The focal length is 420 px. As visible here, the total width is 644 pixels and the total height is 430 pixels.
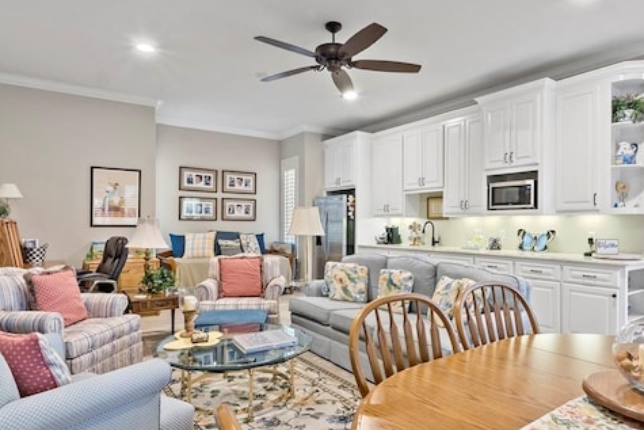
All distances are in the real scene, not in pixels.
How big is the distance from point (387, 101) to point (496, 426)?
16.8ft

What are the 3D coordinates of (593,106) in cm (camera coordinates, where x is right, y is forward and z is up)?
(255, 377, 102)

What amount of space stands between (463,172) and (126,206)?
4.38 metres

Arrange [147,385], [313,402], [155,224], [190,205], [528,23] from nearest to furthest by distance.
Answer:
[147,385] < [313,402] < [528,23] < [155,224] < [190,205]

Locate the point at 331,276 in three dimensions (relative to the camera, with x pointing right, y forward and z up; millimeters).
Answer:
(102, 4083, -600)

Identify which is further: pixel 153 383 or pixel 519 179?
pixel 519 179

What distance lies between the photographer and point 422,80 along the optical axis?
4.75 meters

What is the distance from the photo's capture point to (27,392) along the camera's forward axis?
147cm

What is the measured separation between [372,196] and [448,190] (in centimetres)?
154

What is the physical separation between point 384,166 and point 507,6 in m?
3.34

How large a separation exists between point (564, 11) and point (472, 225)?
2796 millimetres

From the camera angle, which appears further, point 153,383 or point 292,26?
point 292,26

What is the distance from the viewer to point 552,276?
380 cm

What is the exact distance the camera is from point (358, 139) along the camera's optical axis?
21.1 ft

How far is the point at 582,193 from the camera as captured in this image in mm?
3854

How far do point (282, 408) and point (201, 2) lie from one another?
9.60ft

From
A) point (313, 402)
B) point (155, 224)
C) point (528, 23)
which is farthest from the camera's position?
point (155, 224)

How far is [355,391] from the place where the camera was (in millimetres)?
2951

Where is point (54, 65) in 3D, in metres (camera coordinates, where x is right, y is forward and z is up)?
(-2.81, 4.57, 1.58)

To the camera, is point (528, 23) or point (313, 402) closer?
point (313, 402)

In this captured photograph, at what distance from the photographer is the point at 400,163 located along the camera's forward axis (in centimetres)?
596

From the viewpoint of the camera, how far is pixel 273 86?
5019 mm

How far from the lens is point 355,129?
7202 millimetres
